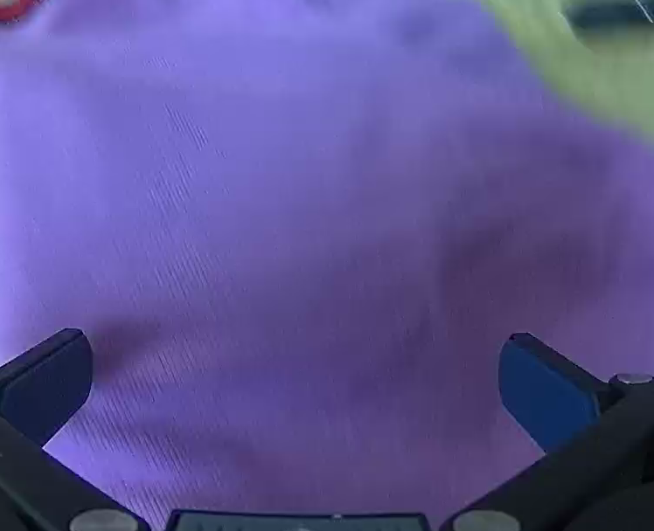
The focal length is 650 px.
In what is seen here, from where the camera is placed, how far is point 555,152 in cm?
22.4

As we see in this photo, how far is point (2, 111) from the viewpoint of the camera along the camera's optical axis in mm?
203

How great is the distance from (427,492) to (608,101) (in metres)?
0.241

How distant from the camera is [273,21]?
0.907ft

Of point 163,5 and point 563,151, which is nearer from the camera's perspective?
point 563,151

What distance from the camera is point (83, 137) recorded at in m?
0.197

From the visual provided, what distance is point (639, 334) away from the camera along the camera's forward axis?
0.186 metres

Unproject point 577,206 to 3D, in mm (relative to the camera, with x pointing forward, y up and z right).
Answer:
(211, 18, 86)

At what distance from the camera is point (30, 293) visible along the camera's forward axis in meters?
0.163

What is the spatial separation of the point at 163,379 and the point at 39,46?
0.161 m

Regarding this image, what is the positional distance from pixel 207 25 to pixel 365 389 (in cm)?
18.2

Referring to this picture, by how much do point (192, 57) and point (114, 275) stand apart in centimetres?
11.2

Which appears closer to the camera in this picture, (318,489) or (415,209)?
(318,489)

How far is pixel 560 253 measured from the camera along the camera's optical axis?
19.9 cm

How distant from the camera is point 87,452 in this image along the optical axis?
143 millimetres

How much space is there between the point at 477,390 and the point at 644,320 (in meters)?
0.066

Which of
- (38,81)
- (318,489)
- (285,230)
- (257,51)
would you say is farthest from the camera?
(257,51)

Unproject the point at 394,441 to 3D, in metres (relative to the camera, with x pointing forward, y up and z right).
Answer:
(0.158, -0.044, 0.017)

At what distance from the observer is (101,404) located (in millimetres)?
149

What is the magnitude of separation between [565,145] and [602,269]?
5.3cm

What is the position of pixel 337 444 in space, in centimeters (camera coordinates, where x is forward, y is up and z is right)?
(15.5, -4.4, 0.3)

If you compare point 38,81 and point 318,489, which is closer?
point 318,489

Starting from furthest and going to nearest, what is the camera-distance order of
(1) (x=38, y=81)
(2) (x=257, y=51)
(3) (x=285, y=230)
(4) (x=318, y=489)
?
(2) (x=257, y=51), (1) (x=38, y=81), (3) (x=285, y=230), (4) (x=318, y=489)
